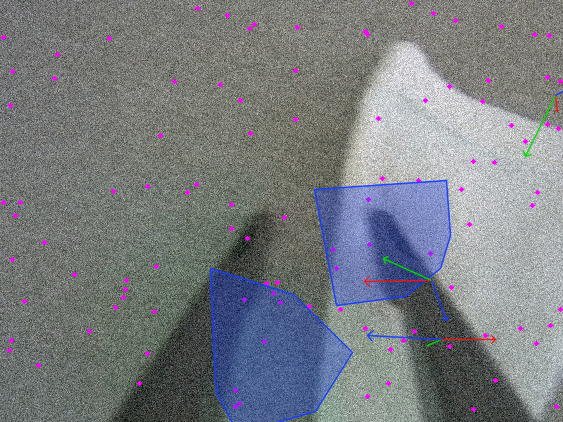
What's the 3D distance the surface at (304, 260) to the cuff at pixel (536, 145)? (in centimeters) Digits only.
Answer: 9.4
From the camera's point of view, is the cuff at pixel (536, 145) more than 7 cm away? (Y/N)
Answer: Y.
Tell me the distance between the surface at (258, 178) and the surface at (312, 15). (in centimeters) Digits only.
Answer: 6.2
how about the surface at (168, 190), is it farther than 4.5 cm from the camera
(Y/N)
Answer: Y.
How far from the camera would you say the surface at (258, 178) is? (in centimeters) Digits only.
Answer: 10.3
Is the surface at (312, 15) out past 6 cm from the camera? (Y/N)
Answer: Y.
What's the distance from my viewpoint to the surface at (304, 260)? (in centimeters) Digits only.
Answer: 10.2
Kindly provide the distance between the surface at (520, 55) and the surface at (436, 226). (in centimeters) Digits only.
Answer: 6.9
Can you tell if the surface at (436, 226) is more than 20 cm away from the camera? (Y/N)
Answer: N.
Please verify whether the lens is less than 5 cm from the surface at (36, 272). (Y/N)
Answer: N.
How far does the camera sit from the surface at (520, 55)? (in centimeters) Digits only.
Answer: 9.1
